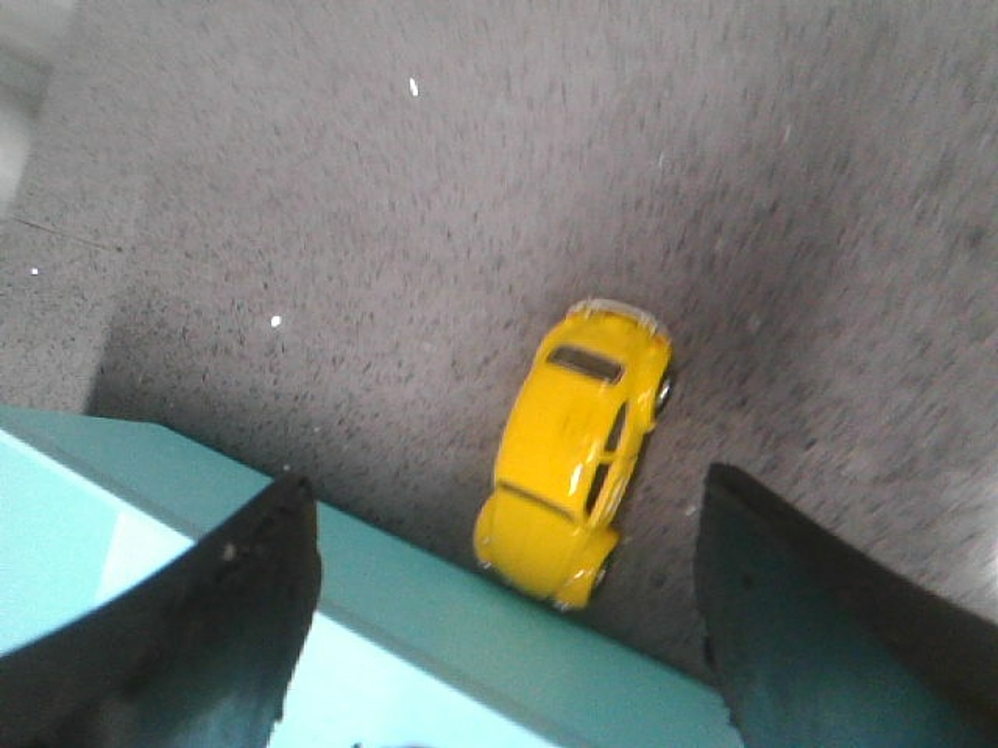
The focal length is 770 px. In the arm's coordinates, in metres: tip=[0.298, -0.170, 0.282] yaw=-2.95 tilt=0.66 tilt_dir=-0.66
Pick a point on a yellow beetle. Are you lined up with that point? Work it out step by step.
Yellow beetle: pixel (594, 393)
Spot straight below the gripper: (704, 501)
Offset right in the image ≈ -0.027 m
Offset up in the image ≈ 0.034 m
Image right, in the arm's axes = (cos(yaw), sin(yaw)) = (cos(-2.95), sin(-2.95)) = (-0.982, -0.190)
Image up, in the arm's axes = (-sin(yaw), cos(yaw)) = (0.190, -0.982)
Move = offset right * image right + offset up * image up = -0.027 * (-0.982, -0.190) + 0.034 * (0.190, -0.982) = (0.033, -0.028) m
Goal = tip + move = (0.298, -0.170) + (0.033, -0.028) = (0.331, -0.198) m
Distance to move = sqrt(0.033^2 + (-0.028)^2) = 0.043 m
Lined up (within 0.02 m)? 0.043 >= 0.02, so no
